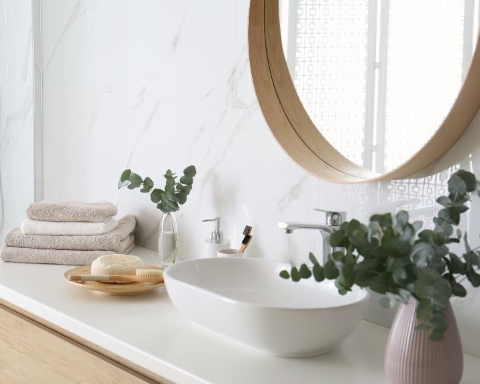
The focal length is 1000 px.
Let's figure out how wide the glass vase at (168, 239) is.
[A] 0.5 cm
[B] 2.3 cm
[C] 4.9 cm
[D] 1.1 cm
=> [C] 4.9 cm
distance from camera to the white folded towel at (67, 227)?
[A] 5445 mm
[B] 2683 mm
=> [B] 2683 mm
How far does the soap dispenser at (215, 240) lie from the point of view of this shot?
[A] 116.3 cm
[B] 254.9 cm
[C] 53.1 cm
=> [B] 254.9 cm
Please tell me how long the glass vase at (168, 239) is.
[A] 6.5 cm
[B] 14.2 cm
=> [B] 14.2 cm
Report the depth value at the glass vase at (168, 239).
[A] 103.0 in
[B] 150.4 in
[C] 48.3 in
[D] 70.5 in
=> [A] 103.0 in
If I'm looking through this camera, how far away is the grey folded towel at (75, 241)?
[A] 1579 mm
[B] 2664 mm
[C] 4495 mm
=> [B] 2664 mm
